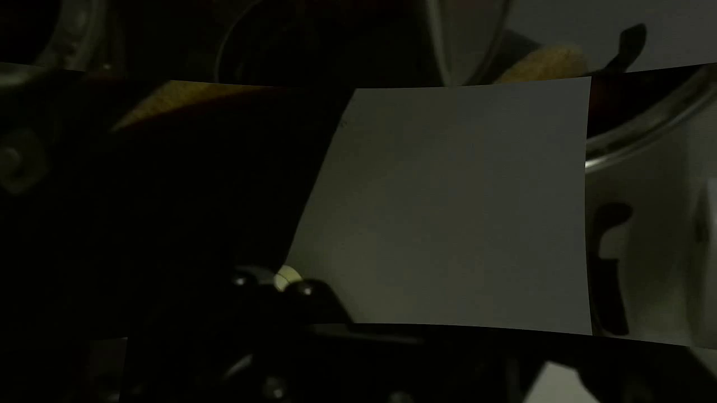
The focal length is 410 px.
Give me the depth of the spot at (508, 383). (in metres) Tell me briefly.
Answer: From the lens, the spot at (508, 383) is about 0.083 m away.
